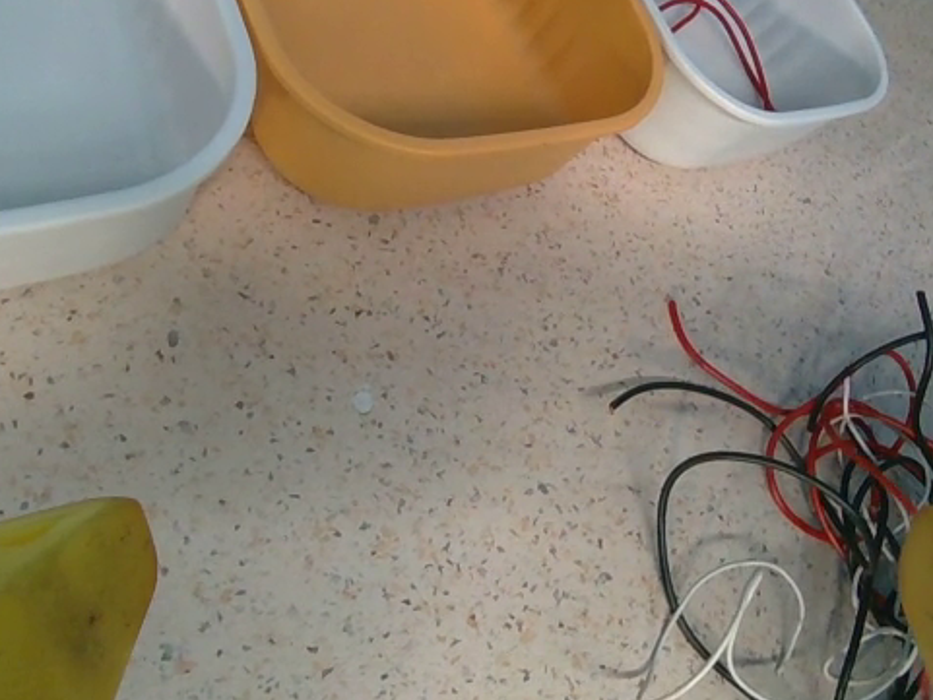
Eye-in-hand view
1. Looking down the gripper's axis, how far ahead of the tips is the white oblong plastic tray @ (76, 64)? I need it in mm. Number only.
189
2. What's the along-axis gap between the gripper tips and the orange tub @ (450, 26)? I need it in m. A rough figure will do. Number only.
0.29
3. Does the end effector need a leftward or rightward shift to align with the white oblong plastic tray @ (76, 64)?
left
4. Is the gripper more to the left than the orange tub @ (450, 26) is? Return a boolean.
False
